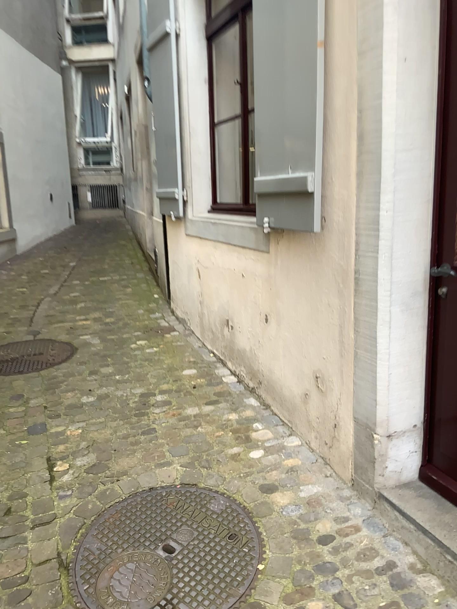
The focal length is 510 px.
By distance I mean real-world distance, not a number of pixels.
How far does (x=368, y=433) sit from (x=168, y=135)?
9.21 ft

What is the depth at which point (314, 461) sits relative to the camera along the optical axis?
237cm

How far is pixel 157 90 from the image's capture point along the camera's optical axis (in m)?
3.90

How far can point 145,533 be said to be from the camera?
198 centimetres

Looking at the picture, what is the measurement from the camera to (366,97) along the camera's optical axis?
178 cm

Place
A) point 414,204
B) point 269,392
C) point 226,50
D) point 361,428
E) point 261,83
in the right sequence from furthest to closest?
1. point 226,50
2. point 269,392
3. point 261,83
4. point 361,428
5. point 414,204

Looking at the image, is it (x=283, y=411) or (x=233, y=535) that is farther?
(x=283, y=411)

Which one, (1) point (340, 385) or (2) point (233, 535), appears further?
(1) point (340, 385)

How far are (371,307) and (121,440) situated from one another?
4.75 feet

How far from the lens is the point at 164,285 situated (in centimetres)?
495

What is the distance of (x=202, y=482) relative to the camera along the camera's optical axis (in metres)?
2.25

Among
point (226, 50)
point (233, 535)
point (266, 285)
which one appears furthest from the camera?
point (226, 50)

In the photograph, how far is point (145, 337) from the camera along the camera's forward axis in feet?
13.0

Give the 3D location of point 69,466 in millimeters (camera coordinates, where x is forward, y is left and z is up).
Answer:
(2377, 743, -790)

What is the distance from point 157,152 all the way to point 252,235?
167 cm

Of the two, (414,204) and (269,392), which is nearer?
(414,204)

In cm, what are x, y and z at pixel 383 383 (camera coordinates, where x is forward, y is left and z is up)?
(194, -60, -33)

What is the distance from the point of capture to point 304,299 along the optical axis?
236cm

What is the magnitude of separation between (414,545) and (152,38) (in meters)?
3.71

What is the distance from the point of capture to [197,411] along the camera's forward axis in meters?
2.84

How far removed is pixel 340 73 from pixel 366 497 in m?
1.69

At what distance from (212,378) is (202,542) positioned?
1.38m

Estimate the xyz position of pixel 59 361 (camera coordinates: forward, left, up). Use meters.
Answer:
(3.56, 1.18, -0.45)
